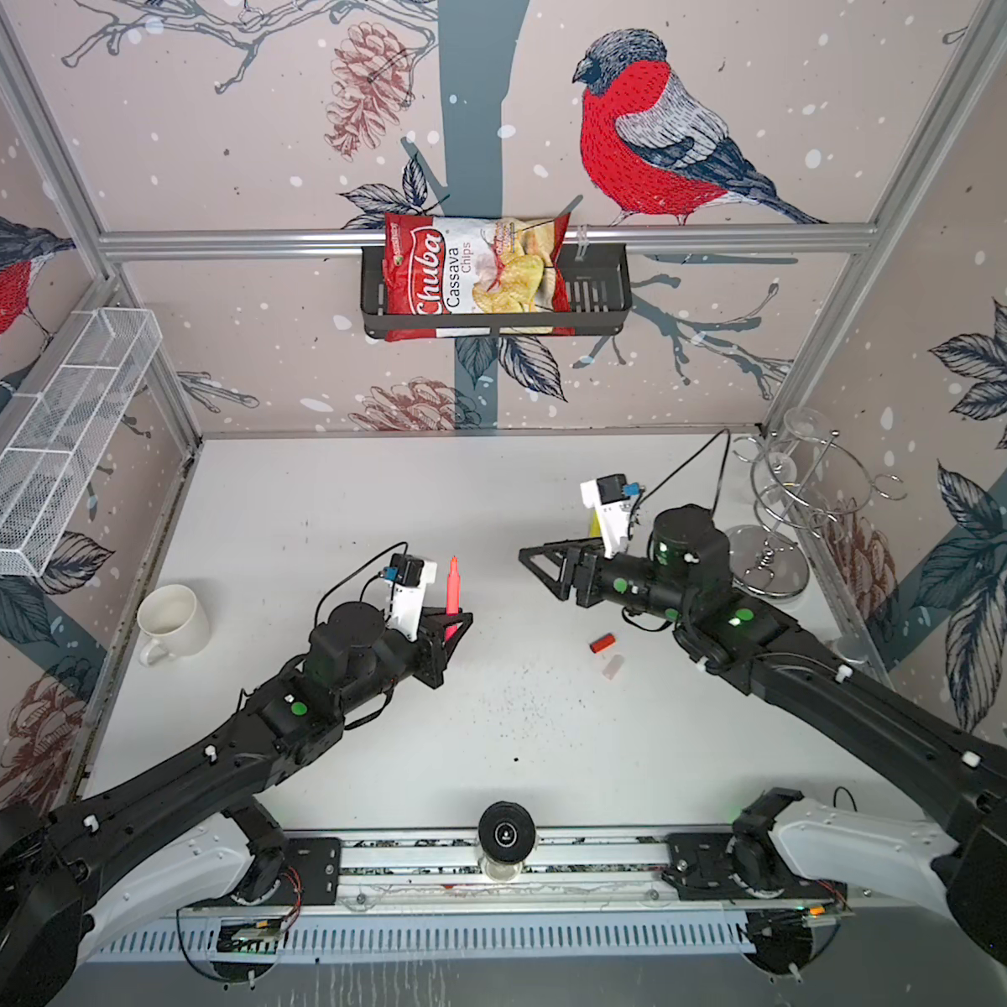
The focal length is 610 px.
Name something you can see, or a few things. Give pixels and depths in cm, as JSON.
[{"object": "black round knob on rail", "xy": [506, 831], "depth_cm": 67.2}, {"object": "aluminium frame crossbar", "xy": [112, 242], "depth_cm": 93.7}, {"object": "chrome spiral glass holder", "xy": [796, 481], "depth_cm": 98.2}, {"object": "red cassava chips bag", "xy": [435, 263], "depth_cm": 89.1}, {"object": "white wire mesh shelf", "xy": [18, 513], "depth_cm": 71.7}, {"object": "white ceramic mug", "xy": [175, 622], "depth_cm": 87.4}]
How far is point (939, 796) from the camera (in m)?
0.437
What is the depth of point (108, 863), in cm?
44.0
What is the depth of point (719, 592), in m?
0.607
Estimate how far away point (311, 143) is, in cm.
87.1
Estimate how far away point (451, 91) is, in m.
0.828
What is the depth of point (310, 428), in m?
1.264
